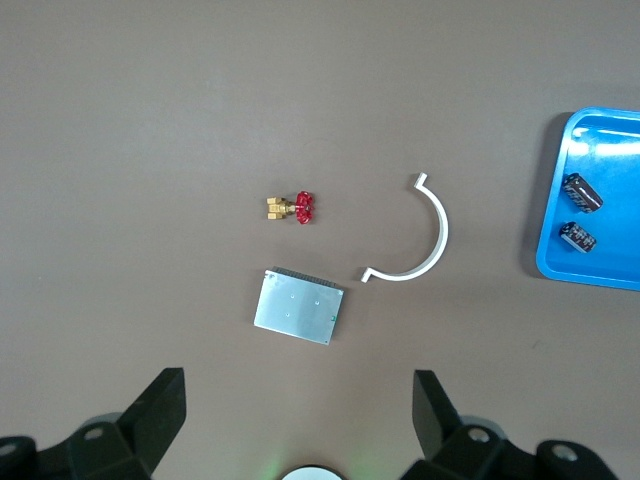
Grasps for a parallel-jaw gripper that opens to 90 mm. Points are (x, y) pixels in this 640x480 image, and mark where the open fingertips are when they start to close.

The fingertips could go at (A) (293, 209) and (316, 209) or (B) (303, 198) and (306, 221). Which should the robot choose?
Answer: A

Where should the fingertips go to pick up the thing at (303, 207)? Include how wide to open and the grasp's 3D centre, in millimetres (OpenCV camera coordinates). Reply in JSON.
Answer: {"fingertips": [[291, 206], [318, 206]], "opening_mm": 43, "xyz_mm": [-30, -61, 631]}

